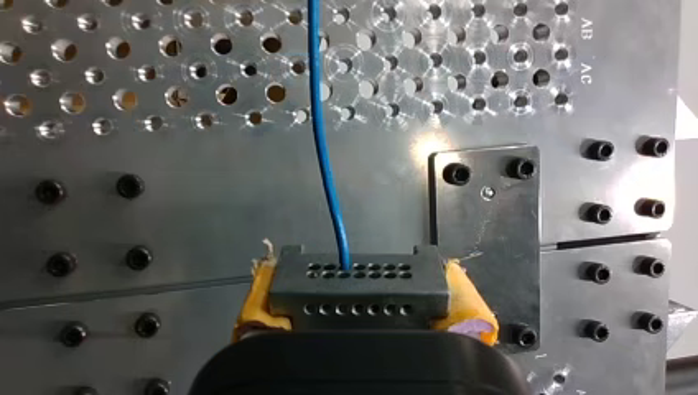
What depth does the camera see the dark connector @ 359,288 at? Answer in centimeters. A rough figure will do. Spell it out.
Eleven centimetres
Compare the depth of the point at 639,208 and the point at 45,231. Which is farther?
The point at 639,208
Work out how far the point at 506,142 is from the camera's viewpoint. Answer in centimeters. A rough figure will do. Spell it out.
Twenty-three centimetres
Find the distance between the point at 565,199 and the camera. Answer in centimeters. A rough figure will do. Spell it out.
Twenty-four centimetres
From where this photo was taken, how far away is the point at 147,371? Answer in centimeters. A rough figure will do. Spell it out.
Twenty-two centimetres
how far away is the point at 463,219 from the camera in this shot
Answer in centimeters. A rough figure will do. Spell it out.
Twenty-three centimetres
